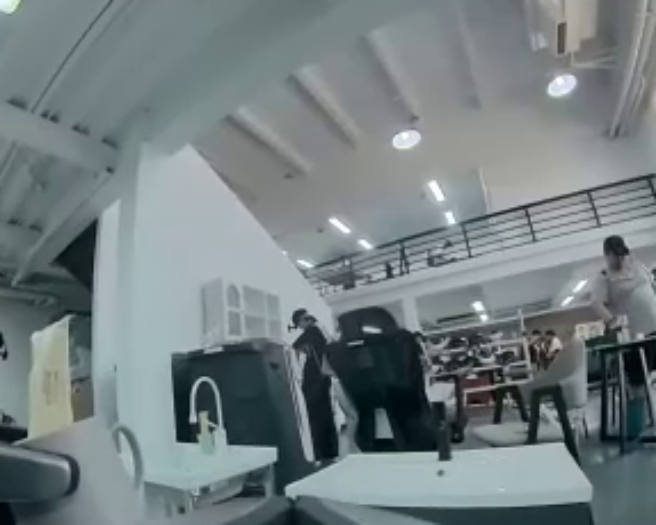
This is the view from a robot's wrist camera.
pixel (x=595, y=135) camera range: 557.2 cm
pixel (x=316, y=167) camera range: 799.7 cm
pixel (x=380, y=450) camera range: 150.4 cm
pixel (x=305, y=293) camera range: 493.9 cm
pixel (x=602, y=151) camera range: 549.2 cm
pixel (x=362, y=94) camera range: 635.3 cm
